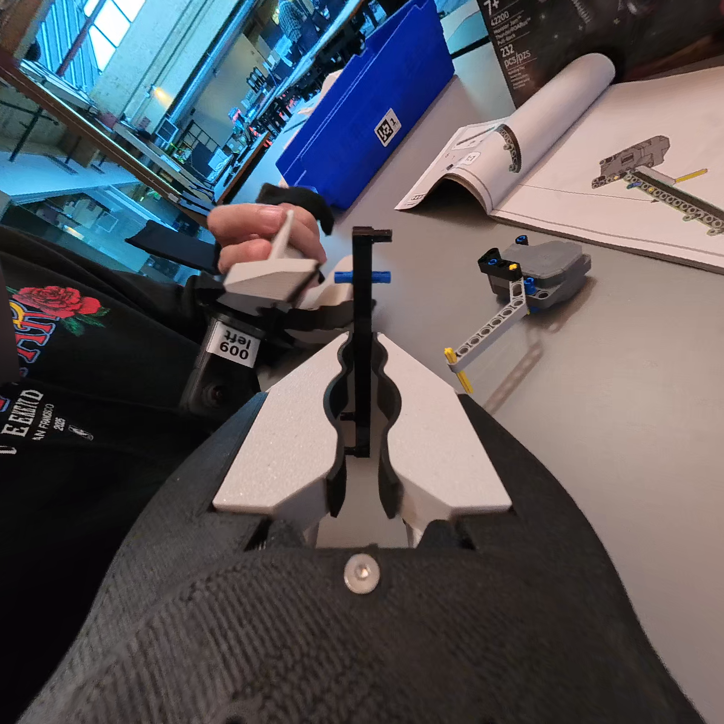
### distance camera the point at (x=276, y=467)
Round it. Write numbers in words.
Seven centimetres.

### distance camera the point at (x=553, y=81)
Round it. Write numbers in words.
Twenty-four centimetres.

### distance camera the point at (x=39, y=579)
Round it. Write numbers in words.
Nineteen centimetres.

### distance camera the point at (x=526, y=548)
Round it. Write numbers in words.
Six centimetres.

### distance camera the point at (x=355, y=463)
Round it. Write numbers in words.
Twenty-four centimetres.

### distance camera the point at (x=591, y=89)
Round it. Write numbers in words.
Twenty-three centimetres.

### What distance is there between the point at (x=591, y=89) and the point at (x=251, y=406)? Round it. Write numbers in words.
Thirty-three centimetres.

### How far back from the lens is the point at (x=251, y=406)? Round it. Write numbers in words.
Nine centimetres.

